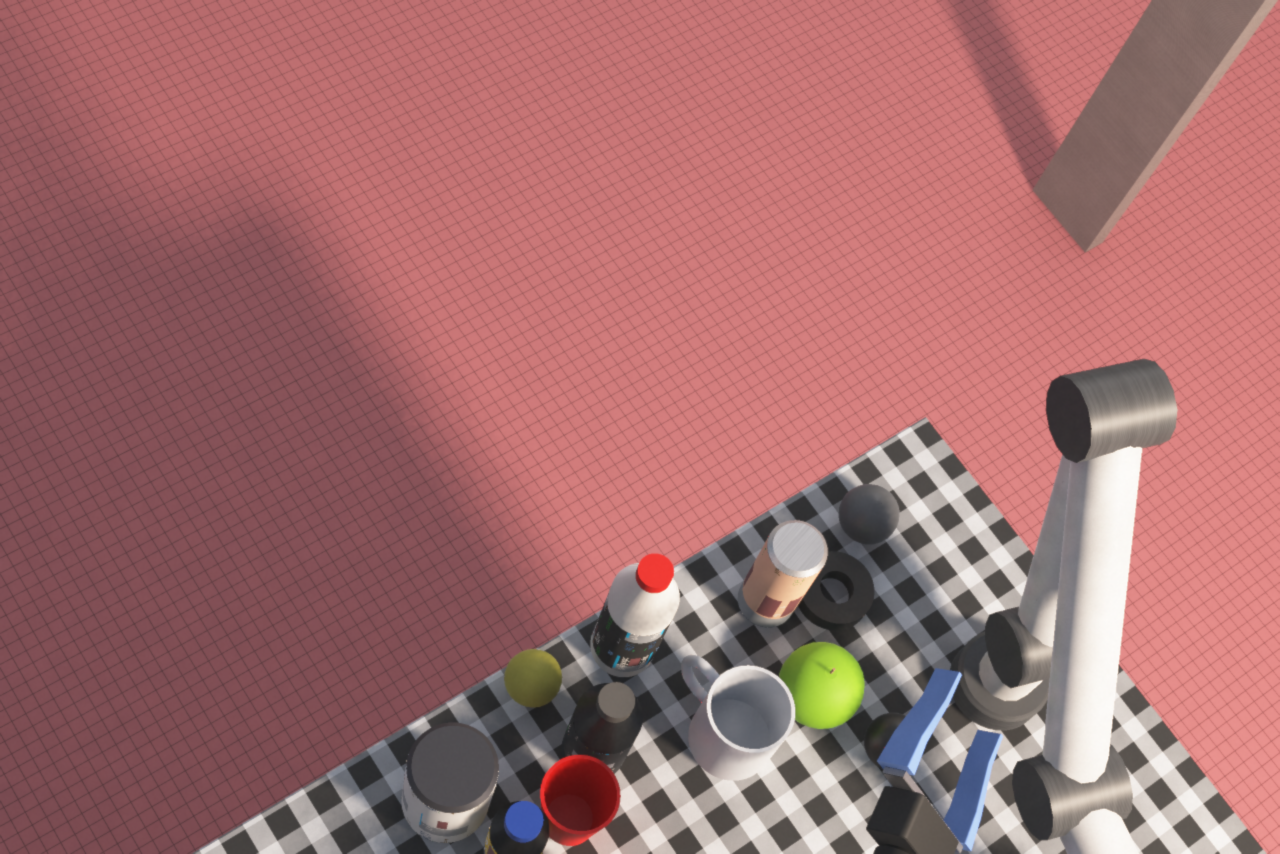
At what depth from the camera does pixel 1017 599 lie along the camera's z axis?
1699 mm

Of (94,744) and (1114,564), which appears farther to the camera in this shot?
(94,744)

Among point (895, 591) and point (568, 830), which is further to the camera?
point (895, 591)

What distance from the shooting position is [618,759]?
1.510 metres

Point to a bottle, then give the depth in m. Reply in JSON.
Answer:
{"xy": [604, 724], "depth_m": 1.457}

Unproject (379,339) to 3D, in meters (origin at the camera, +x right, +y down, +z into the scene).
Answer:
(-0.395, -0.133, 2.724)

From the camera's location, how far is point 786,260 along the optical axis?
2901mm

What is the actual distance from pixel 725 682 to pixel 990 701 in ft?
0.818

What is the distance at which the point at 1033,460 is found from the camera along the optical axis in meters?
2.808

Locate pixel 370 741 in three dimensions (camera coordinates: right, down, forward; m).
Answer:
(-0.368, 0.429, 2.451)

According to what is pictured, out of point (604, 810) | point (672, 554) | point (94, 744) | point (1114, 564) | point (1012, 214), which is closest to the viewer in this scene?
point (1114, 564)

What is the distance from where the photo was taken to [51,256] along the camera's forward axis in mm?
2699

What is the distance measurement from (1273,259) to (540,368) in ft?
4.209

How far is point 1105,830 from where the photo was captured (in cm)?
143.6

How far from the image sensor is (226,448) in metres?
2.607

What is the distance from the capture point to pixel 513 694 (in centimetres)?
155.0

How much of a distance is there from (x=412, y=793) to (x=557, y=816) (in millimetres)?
159

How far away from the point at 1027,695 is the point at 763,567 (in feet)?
0.911
